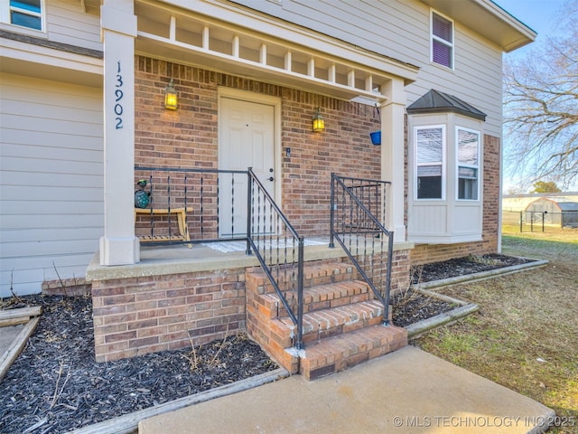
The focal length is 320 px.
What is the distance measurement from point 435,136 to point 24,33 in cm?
621

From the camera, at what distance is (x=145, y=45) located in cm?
352

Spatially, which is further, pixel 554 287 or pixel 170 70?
pixel 554 287

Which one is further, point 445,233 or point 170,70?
point 445,233

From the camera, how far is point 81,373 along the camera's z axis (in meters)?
2.38

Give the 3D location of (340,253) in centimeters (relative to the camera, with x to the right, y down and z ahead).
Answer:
(58, 42, 362)

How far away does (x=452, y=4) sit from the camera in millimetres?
6191

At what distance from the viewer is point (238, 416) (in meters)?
1.96

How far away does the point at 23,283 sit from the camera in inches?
148

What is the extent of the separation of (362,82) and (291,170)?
169cm

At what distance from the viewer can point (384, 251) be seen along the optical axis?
408cm

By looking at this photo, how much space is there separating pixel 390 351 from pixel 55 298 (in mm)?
3815

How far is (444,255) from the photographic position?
645 centimetres

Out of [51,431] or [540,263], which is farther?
[540,263]

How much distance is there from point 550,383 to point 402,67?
12.1 feet

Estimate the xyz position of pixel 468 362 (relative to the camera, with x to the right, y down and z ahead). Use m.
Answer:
(1.56, 1.26, 2.75)

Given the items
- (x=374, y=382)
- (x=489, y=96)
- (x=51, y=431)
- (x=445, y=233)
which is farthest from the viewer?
(x=489, y=96)

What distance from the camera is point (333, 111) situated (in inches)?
206

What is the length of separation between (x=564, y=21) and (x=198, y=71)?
38.9ft

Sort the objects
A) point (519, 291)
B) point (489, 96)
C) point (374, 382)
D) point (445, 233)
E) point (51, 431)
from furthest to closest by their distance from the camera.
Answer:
point (489, 96)
point (445, 233)
point (519, 291)
point (374, 382)
point (51, 431)

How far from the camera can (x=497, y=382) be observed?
2445mm

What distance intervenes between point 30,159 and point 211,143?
84.0 inches

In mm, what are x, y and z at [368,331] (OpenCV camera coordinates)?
(713, 1031, 2857)
